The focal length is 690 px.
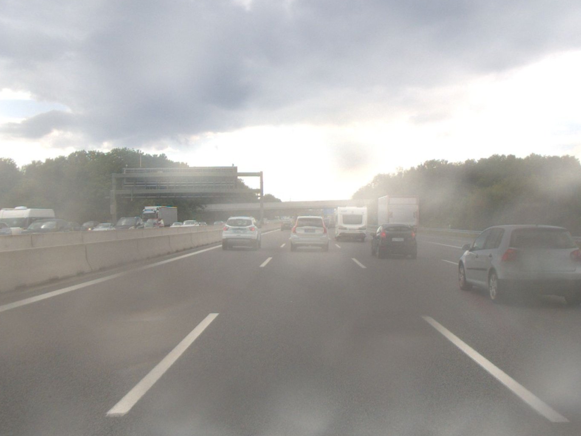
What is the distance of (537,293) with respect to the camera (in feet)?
37.9

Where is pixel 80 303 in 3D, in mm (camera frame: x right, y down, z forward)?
(-3812, 1473, 12634)

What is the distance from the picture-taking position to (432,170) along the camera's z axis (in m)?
53.7

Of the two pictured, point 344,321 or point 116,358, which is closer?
point 116,358

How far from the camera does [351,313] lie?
37.5 ft

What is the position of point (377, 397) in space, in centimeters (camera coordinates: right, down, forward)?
(77, 151, 604)

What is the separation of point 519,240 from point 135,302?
23.0 feet

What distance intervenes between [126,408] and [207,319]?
16.4 ft

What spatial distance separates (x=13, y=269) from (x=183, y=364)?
9.13 meters

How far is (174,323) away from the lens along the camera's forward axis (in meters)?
10.2

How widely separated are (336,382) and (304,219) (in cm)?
2679

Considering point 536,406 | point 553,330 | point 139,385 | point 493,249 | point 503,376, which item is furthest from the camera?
point 493,249

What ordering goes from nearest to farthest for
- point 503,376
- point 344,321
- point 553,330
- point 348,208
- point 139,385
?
point 139,385 → point 503,376 → point 553,330 → point 344,321 → point 348,208

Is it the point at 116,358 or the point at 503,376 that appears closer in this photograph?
the point at 503,376

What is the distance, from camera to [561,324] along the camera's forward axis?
10.5 m

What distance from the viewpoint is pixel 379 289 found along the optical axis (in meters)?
15.5

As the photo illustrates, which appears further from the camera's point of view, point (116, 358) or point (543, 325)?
point (543, 325)

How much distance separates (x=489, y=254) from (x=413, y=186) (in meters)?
40.6

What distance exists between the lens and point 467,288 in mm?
15831

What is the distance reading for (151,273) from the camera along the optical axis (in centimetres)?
1960

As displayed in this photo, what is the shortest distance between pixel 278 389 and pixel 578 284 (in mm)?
7157

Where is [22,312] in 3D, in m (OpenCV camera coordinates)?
(-4.37, 1.48, 11.41)

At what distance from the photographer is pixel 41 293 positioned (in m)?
14.4
